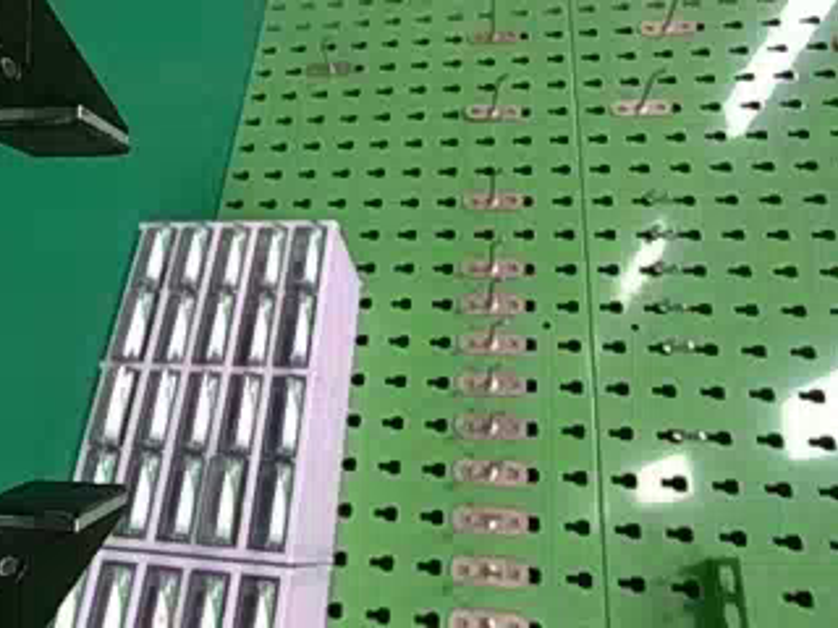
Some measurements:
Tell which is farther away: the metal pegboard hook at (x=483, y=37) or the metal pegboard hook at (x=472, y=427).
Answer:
That would be the metal pegboard hook at (x=483, y=37).
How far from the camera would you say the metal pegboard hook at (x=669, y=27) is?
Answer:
Maybe 82 centimeters.
